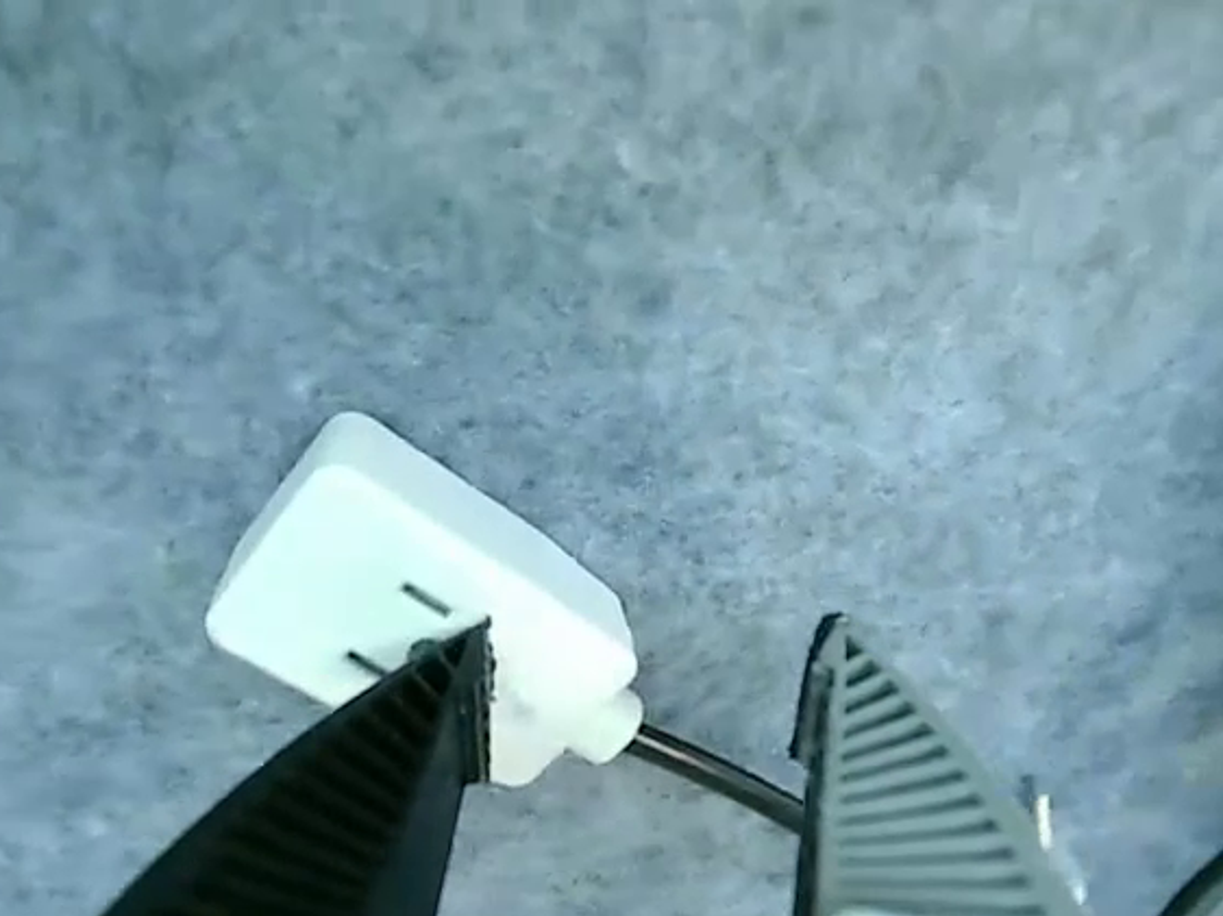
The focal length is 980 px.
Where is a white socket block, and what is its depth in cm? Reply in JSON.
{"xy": [375, 555], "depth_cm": 11.9}
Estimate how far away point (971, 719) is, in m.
0.14
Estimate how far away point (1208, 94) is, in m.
0.10
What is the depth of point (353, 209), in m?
0.10
